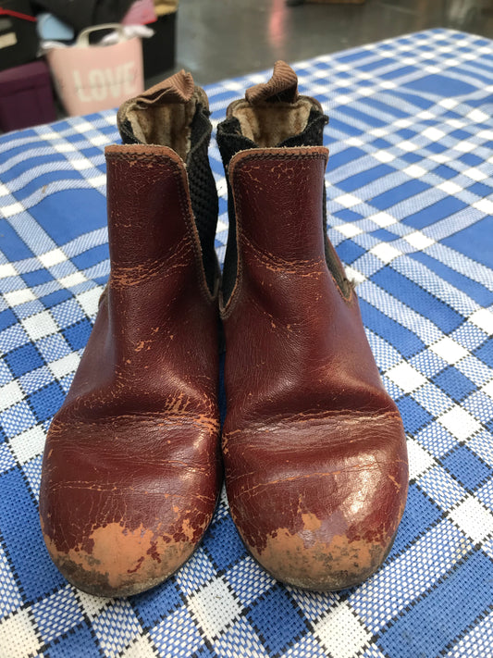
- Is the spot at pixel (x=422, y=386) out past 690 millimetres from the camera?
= no
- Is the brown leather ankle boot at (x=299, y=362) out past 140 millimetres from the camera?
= yes
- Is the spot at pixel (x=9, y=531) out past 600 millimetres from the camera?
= no
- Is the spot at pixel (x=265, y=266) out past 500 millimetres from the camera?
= no
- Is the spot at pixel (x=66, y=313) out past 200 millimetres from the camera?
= yes
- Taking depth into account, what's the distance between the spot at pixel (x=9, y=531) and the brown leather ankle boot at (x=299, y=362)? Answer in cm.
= 12.5
